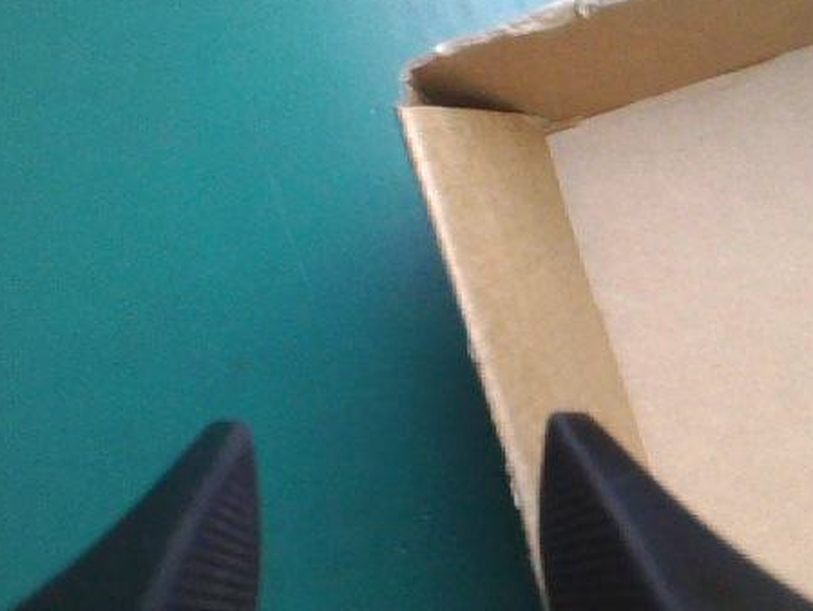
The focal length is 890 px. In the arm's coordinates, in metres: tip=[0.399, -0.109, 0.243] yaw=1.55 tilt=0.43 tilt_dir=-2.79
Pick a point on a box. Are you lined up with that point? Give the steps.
Box: at (698, 174)
Where the gripper would land: (481, 361)
Offset right in the picture ≈ 0.066 m
Offset up in the picture ≈ 0.054 m
Picture right, in the arm's axes = (cos(yaw), sin(yaw)) = (cos(1.55), sin(1.55)) = (0.021, 1.000)
Picture up, in the arm's axes = (-sin(yaw), cos(yaw)) = (-1.000, 0.021)
Move = offset right × picture right + offset up × picture up = 0.066 × (0.021, 1.000) + 0.054 × (-1.000, 0.021) = (-0.053, 0.067) m
New position = tip + move = (0.399, -0.109) + (-0.053, 0.067) = (0.346, -0.042) m
Distance to move = √((-0.053)² + 0.067²) = 0.085 m
Lined up (within 0.02 m)? 0.085 ≥ 0.02, so no
